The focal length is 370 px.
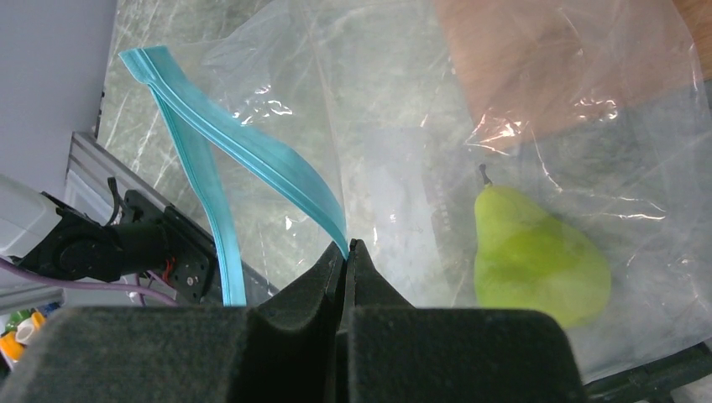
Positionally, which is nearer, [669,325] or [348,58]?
[669,325]

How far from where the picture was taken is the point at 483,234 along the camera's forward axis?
0.268 meters

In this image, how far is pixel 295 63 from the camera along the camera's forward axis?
1.158 feet

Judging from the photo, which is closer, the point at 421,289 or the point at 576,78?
the point at 576,78

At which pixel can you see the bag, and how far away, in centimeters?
(403, 126), 29.8 centimeters

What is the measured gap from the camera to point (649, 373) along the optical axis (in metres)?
0.206

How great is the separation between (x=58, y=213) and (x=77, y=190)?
31.2cm

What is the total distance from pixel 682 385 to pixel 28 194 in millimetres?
513

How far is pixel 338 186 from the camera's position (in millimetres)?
334

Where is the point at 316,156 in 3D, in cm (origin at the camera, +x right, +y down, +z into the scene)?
(-4.4, -4.1, 34.6)

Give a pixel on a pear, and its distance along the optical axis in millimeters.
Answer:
(537, 268), 251 millimeters

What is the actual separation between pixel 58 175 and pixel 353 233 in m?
0.586

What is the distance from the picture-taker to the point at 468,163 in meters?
0.273

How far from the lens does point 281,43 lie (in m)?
0.361

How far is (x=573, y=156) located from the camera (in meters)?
0.236

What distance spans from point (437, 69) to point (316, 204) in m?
0.208

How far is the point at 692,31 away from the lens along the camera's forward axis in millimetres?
196

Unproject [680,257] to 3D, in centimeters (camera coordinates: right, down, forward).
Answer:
(18.6, 3.4, 21.1)

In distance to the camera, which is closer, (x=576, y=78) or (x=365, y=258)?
(x=365, y=258)
